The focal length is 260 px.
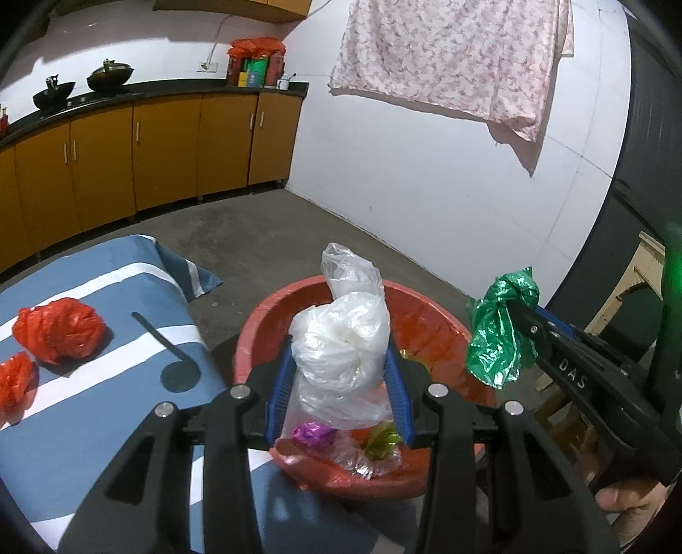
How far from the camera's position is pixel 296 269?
46.64 inches

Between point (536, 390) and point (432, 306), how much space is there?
102.5 cm

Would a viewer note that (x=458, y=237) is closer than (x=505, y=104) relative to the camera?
No

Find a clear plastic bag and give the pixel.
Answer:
[341, 341]

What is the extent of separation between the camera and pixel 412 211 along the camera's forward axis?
1.349 m

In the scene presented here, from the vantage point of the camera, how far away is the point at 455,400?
69 mm

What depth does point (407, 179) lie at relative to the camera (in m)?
1.297

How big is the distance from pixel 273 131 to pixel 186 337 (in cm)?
173.2

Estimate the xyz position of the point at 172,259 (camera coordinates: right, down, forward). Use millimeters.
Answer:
(-329, -38, 438)

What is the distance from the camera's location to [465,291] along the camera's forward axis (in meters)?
1.290

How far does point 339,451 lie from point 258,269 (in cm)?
98.4

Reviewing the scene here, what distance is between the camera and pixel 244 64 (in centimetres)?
136.3

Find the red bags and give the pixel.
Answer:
(59, 330)

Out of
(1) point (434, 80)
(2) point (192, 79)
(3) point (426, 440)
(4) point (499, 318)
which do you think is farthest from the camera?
(2) point (192, 79)

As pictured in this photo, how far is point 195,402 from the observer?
0.537 ft

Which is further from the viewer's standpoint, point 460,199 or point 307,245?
point 307,245

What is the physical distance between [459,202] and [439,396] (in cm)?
128.4

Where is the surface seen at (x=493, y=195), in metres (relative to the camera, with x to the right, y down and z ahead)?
(0.714, -0.386, 1.025)

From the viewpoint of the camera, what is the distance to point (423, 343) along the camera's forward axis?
352mm

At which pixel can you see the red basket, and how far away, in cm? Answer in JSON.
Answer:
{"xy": [430, 307], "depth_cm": 33.9}
